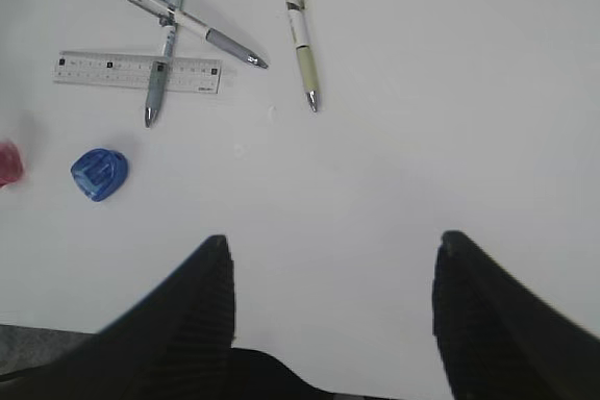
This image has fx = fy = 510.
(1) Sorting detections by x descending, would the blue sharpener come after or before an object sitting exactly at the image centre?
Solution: after
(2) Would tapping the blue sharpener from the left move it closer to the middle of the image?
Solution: yes
